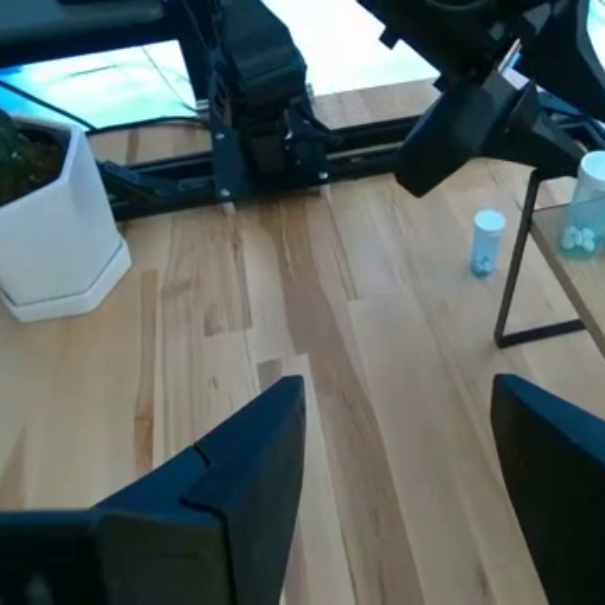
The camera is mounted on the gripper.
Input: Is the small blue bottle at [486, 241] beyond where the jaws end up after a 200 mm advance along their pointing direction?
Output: Yes.
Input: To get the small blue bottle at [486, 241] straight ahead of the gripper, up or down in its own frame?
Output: Down.
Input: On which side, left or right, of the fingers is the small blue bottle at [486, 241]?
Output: right
